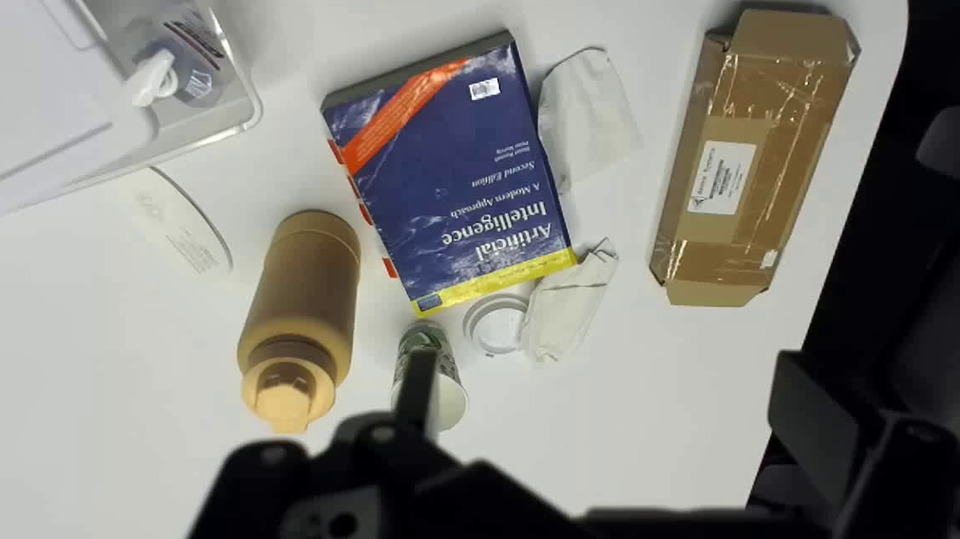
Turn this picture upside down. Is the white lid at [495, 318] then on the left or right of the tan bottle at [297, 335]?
left
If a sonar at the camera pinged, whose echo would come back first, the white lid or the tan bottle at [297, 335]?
the tan bottle
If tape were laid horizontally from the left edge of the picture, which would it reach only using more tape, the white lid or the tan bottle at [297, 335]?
the white lid
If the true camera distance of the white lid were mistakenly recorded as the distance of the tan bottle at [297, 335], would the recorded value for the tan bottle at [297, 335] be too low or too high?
too high
